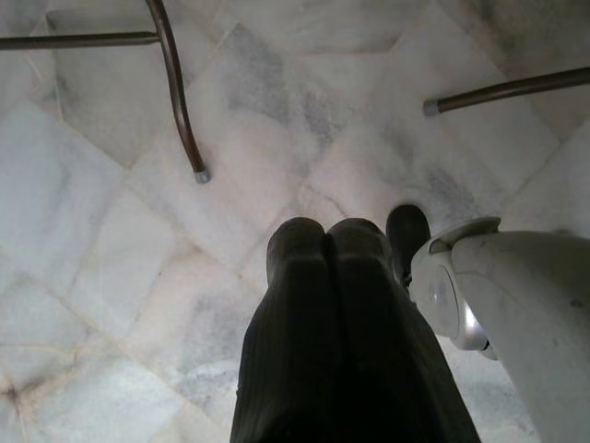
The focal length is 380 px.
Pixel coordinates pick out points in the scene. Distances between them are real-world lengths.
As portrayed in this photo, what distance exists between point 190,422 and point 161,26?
0.659m

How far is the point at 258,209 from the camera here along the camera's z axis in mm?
663

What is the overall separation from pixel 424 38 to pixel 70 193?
684mm

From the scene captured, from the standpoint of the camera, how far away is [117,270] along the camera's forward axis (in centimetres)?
70.5

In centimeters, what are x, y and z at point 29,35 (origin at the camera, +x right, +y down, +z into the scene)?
(-50.1, -35.2, 71.6)

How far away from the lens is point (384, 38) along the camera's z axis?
62.8 centimetres

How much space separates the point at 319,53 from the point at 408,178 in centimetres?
25.9

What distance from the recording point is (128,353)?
709mm

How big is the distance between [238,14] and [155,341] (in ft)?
1.973

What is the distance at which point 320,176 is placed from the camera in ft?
2.124

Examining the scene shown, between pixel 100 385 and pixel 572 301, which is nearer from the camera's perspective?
pixel 572 301

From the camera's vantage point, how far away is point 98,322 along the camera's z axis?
28.16 inches

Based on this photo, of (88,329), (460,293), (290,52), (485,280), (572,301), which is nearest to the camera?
(572,301)

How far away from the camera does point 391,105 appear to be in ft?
2.065

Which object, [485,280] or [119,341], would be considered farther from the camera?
[119,341]

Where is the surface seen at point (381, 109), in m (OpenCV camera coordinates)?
(0.139, -0.188, 0.632)

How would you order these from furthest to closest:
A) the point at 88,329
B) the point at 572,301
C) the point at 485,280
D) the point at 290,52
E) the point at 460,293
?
the point at 88,329 → the point at 290,52 → the point at 460,293 → the point at 485,280 → the point at 572,301

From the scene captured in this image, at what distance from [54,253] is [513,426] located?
2.860 ft

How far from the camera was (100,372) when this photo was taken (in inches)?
28.31

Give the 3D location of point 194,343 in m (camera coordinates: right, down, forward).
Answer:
(-0.184, 0.218, 0.689)

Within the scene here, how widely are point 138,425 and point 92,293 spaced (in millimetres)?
261

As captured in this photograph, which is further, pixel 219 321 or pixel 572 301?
pixel 219 321

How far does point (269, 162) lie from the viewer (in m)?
0.658
